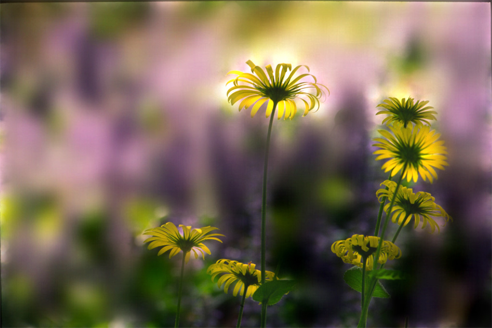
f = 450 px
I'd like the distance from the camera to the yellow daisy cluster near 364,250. 0.273 m.
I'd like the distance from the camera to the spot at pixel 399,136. 0.255 m.
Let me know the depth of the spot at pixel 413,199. 0.277 m.
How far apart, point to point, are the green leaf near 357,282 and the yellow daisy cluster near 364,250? 0.021 m.
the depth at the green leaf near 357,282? 0.278 m.
